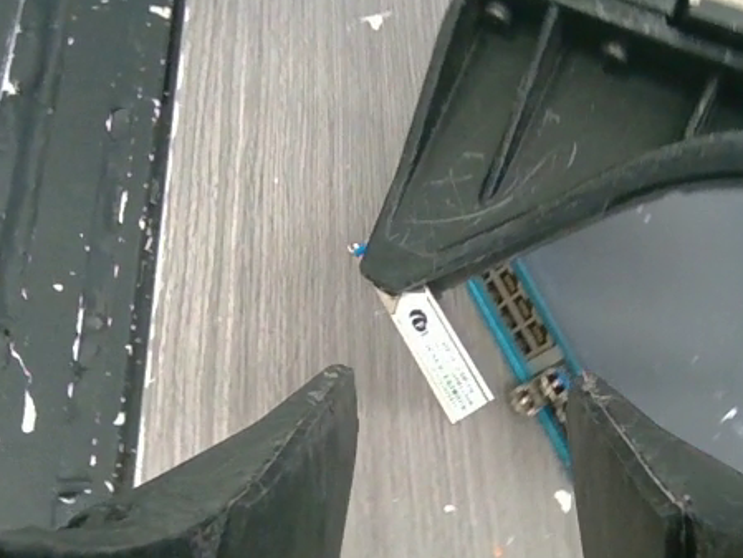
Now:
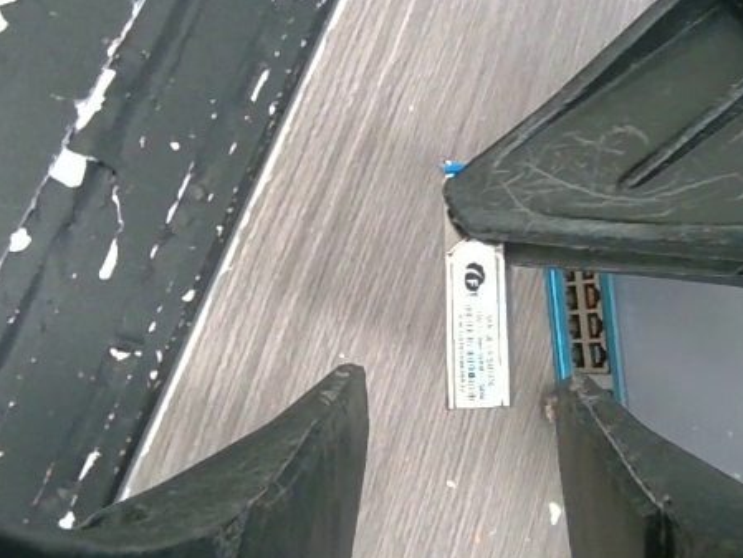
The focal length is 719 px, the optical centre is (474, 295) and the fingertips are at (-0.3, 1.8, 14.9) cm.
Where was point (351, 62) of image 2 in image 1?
[203, 158]
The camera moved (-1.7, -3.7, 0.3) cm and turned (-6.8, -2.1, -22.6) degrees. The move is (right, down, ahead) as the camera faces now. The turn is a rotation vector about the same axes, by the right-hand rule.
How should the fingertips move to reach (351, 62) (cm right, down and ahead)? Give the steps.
In image 1: (203, 158)
Lens distortion: small
Without the rotation = (203, 158) rotated by (6.8, 2.1, 22.6) degrees = (314, -21)
Parallax in y = -21 - 62 = -83 px
Pixels from centre = -21 - 295 = -316 px
Depth = (focal length · move down - pixels from centre · move ahead) / parallax = (719 · (-3.7) - (-316) · 0.3) / (-83) = (-2660.3 - (-94.8)) / (-83) = -2565.5 / (-83) = 30.9 cm
Right of the camera = (x - centre x) · depth / focal length = (351 - 474) · 30.9 / 719 = -5.3 cm
Down from the camera = (y - centre y) · depth / focal length = (62 - 295) · 30.9 / 719 = -10.0 cm
From the fingertips = (right, down, depth) - fingertips = (-5.3, -10.0, 30.9) - (-0.3, 1.8, 14.9) = (-5.0, -11.8, 16.0) cm
Between the fingers? no
